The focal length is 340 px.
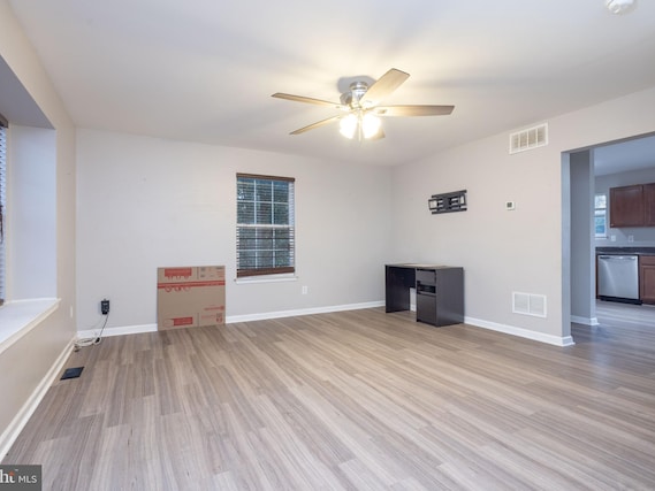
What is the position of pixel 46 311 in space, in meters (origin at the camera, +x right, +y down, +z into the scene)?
(-2.03, 0.47, 2.47)

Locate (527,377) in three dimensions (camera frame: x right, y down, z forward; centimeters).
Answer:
(157, 104, 265)

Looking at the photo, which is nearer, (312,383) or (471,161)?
(312,383)

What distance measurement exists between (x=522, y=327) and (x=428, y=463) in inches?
110

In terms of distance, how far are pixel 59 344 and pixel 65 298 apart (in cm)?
44

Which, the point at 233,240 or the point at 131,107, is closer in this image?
the point at 131,107

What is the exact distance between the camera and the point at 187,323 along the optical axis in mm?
4261

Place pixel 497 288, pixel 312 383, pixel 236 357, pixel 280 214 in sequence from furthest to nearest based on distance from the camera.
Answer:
pixel 280 214
pixel 497 288
pixel 236 357
pixel 312 383

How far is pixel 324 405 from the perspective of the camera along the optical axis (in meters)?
2.25

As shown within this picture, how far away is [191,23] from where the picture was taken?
2.00m

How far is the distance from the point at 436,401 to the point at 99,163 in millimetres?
4212

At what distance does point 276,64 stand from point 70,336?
10.8ft

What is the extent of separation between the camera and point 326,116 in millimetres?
3457

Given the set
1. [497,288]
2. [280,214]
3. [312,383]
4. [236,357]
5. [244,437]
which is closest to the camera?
[244,437]

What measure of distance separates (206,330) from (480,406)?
316 centimetres

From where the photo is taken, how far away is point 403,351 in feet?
11.0

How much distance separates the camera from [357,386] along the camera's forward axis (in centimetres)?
253

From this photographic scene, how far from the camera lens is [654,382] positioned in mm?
2534

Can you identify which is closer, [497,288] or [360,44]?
[360,44]

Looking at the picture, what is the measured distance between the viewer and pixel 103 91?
9.42 feet

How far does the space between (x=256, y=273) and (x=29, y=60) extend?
3120 millimetres

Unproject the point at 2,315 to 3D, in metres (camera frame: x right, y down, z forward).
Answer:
(-2.11, 0.46, 2.23)

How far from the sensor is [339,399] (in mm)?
2327
